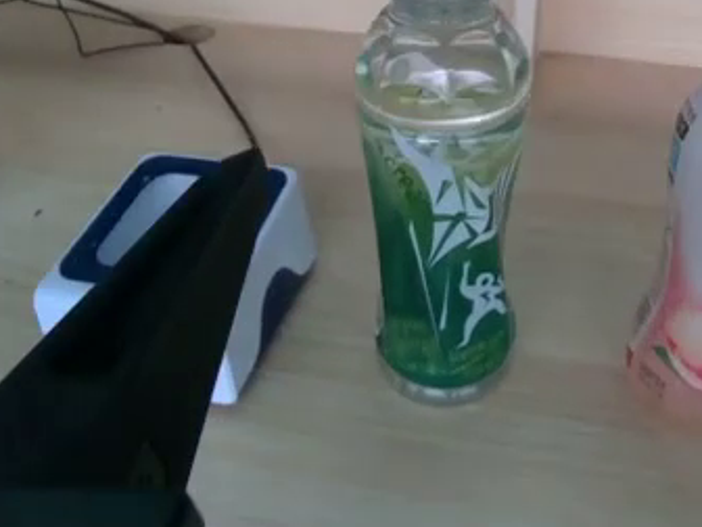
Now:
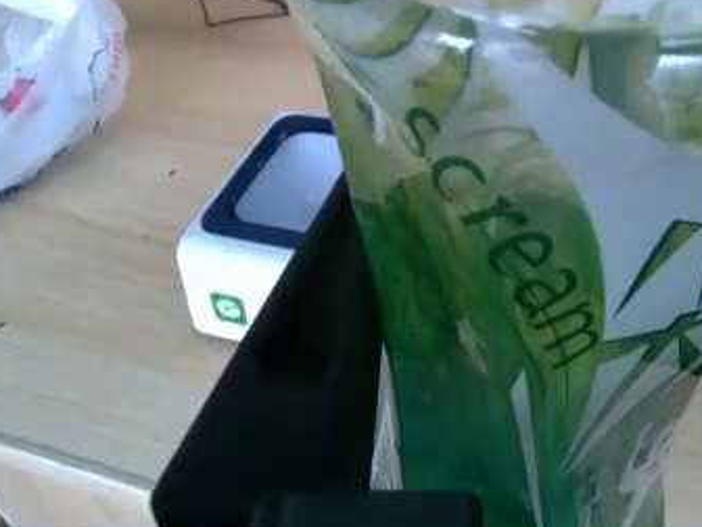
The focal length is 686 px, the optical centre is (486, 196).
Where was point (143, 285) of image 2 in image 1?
[2, 330]
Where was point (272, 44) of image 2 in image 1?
[150, 75]
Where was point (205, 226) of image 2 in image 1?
[64, 272]
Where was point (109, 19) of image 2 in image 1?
out of view
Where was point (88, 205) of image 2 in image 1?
out of view
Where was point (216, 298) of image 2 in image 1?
hidden
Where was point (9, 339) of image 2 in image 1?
out of view
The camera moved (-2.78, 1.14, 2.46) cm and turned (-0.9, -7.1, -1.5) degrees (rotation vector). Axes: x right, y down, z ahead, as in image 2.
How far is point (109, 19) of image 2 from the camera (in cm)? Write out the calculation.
In image 1: out of view, so can't triangulate
Estimated depth ≈ 46.4 cm
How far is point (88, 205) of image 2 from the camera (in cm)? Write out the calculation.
In image 1: out of view, so can't triangulate
Estimated depth ≈ 42.4 cm
